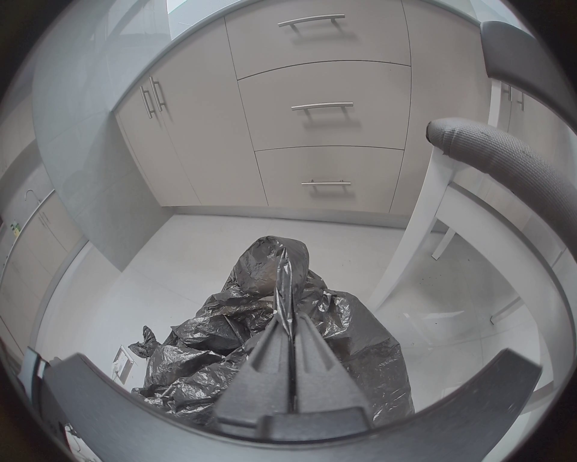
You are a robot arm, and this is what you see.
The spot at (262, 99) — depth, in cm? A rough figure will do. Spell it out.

thirty-four centimetres

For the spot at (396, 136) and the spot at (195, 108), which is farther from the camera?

the spot at (195, 108)

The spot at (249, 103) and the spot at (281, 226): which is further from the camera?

the spot at (281, 226)

